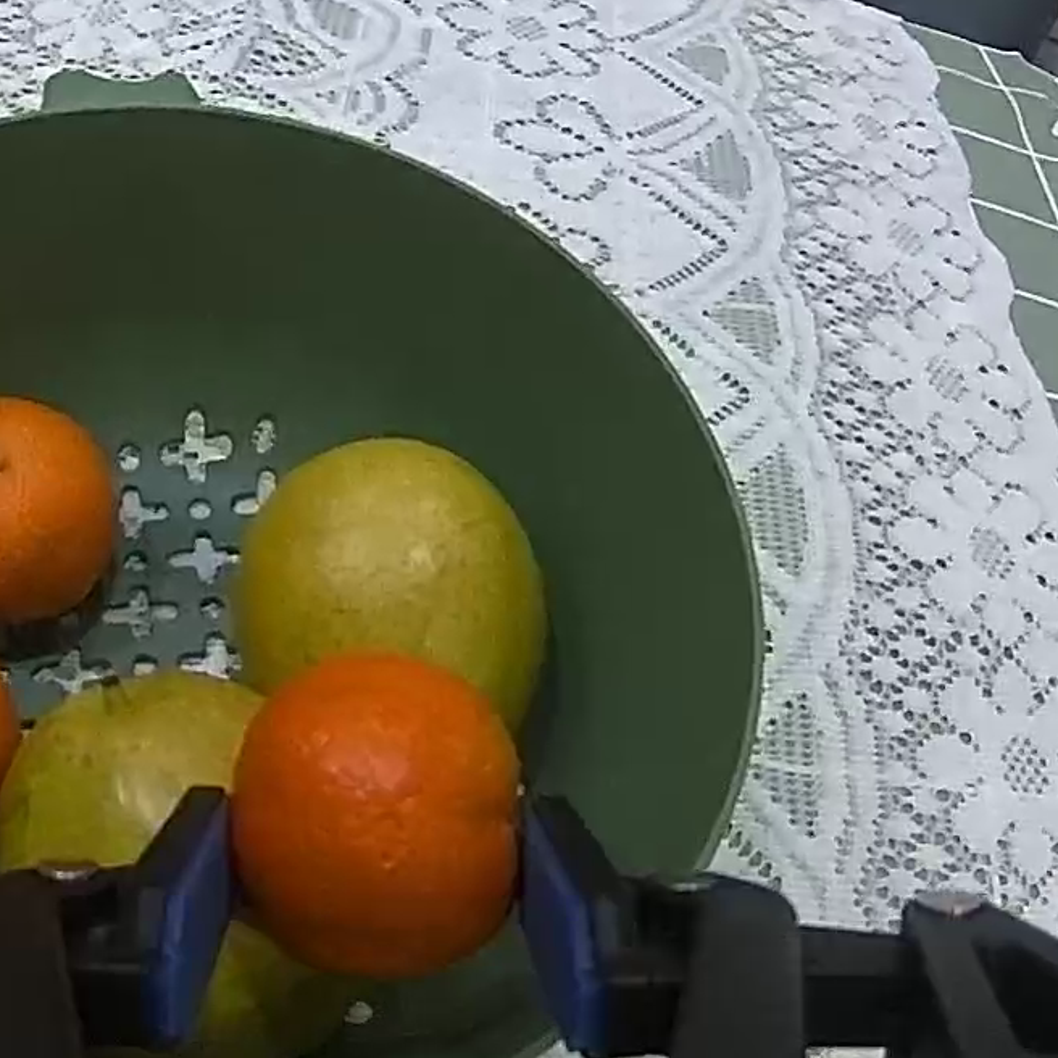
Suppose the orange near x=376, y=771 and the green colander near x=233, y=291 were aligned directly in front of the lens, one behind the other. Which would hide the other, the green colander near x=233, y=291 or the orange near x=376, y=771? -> The orange
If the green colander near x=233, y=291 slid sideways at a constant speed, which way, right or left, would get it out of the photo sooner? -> Left
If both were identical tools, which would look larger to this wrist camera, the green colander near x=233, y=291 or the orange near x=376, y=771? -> The orange
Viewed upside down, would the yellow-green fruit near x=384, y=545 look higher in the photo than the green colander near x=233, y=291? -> Yes
